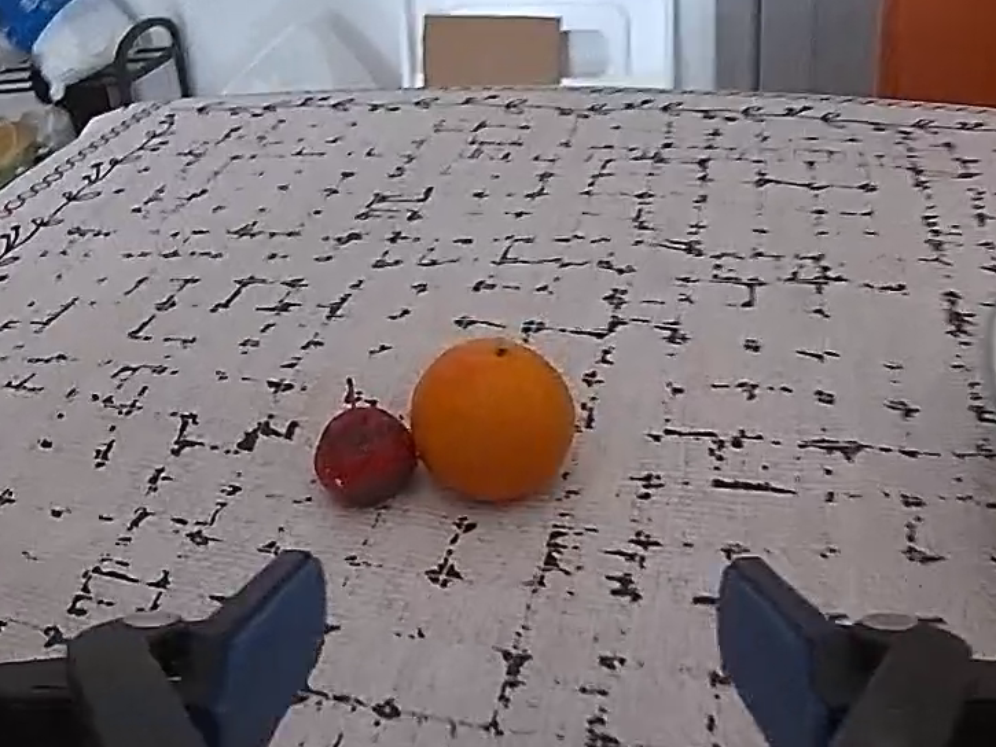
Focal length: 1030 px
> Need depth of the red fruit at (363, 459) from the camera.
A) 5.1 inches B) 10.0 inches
B
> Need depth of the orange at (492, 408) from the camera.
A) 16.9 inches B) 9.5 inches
B
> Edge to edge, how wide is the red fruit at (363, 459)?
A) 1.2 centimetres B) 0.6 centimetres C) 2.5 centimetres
C
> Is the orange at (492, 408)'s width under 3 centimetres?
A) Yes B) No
B
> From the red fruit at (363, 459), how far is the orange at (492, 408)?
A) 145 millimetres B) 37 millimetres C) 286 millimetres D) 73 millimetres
B
